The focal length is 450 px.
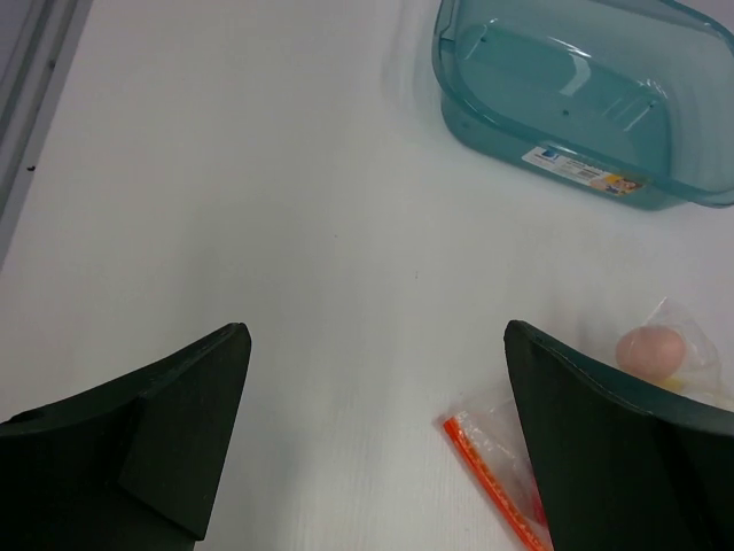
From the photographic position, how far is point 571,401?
9.7cm

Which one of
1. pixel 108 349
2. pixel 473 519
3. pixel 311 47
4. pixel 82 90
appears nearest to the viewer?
pixel 108 349

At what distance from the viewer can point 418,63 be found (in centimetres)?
50.6

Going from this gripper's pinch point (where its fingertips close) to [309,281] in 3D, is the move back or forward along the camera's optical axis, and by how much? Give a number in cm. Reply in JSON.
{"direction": "forward", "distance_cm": 25.9}

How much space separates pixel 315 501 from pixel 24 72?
0.467 meters

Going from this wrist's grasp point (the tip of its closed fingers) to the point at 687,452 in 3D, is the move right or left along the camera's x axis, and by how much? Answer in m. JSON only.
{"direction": "right", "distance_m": 0.043}

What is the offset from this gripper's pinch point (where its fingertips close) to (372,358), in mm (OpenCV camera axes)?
(-2, 54, 252)

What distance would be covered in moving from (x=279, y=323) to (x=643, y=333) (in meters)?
0.313

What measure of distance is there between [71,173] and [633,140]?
60.9cm

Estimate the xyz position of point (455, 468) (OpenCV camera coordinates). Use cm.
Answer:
(7.3, 16.8, 39.0)

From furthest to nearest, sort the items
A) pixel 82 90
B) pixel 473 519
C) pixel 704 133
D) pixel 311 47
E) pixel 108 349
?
pixel 704 133
pixel 311 47
pixel 82 90
pixel 473 519
pixel 108 349

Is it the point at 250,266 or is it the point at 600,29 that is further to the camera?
the point at 600,29

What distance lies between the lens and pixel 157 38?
44.4cm

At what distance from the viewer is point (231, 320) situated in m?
0.384

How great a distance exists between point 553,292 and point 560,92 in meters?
0.256

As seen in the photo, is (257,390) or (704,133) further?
(704,133)

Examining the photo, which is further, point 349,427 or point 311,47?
point 311,47

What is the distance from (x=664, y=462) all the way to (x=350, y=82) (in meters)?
0.481

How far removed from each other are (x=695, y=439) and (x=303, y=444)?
13.49 inches

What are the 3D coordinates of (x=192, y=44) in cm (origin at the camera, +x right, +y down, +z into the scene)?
(-18.4, -23.6, 45.1)

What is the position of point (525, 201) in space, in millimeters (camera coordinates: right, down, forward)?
(166, -81, 484)

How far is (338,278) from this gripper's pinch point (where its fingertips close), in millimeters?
269

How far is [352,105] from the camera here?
0.471 m

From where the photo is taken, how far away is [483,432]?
404mm

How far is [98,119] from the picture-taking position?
1.339 feet

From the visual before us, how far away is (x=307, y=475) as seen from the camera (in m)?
0.364

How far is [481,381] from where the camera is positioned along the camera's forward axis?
41.7 cm
